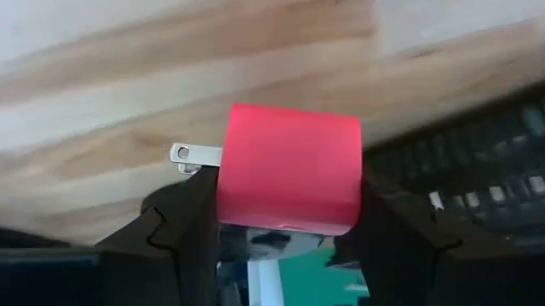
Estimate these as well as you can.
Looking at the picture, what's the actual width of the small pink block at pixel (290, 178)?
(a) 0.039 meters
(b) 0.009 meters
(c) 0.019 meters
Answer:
a
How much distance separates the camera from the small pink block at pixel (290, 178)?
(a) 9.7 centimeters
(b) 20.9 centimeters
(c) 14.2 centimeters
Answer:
a
